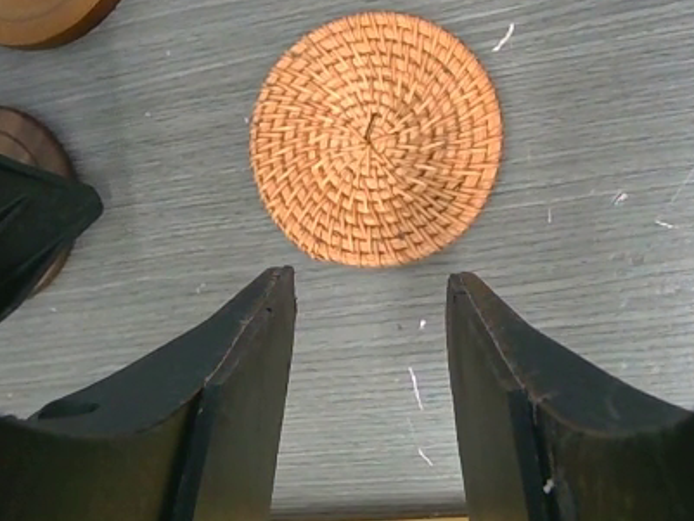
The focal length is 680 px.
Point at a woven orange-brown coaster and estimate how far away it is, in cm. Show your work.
Pixel: (378, 125)
Opposite edges: (376, 12), (376, 265)
Size in the image = 265 − 12 = 253 px
Physical size ≈ 9.6 cm
Distance from the camera = focal length × physical size ÷ size in the image = 680 × 9.6 ÷ 253 = 25.8 cm
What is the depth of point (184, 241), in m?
0.28
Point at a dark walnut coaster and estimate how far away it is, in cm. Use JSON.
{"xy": [4, 130], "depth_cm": 29.5}
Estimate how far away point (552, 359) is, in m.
0.09
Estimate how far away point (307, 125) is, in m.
0.27
